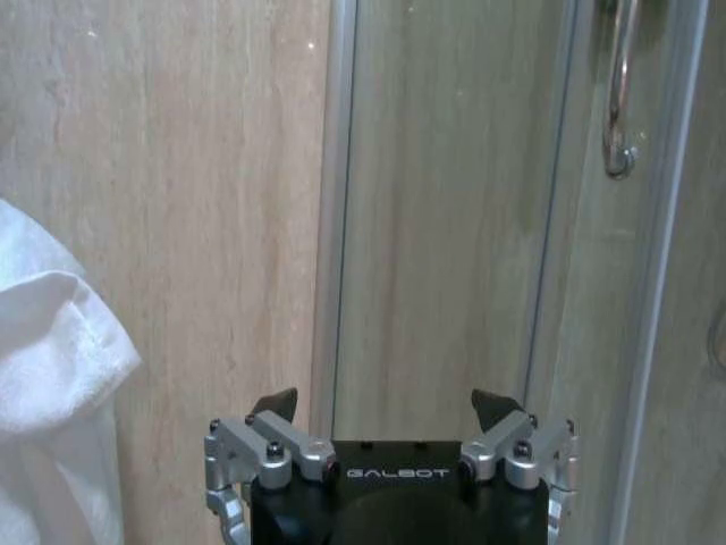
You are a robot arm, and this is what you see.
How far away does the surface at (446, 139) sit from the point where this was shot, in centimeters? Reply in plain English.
The surface at (446, 139) has a depth from the camera of 45.8 centimeters.
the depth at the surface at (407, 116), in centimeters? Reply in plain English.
Along the camera's viewing axis, the surface at (407, 116) is 51.2 centimeters out.
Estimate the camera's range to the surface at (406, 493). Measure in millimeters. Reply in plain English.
The surface at (406, 493) sits 118 millimeters from the camera.
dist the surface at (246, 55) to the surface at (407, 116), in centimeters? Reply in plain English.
The direct distance between the surface at (246, 55) and the surface at (407, 116) works out to 24.4 centimeters.
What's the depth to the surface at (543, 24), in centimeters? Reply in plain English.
In this image, the depth of the surface at (543, 24) is roughly 35.6 centimeters.
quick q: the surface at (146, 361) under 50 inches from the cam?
Yes.
